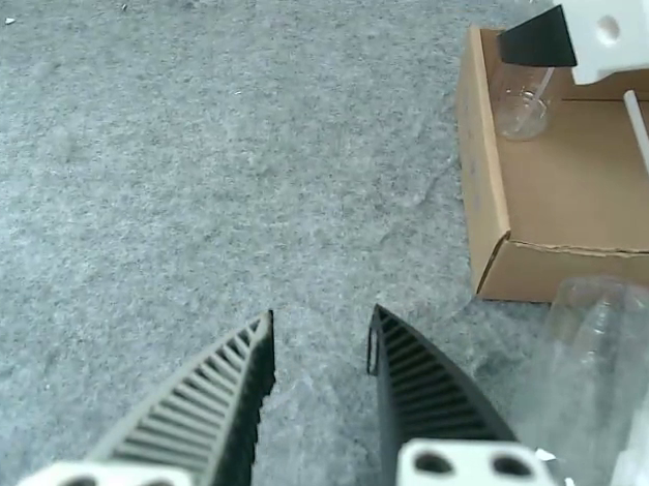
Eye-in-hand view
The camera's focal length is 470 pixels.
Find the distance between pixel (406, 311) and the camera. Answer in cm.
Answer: 22.2 centimetres.
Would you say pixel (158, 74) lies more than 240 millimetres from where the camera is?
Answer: Yes.
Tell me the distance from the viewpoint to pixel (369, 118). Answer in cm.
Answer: 30.7 centimetres.
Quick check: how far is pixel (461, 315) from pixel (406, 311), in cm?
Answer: 2.6 centimetres.
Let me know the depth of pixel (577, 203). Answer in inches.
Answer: 10.0 inches.
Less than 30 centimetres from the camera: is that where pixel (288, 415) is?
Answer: Yes.
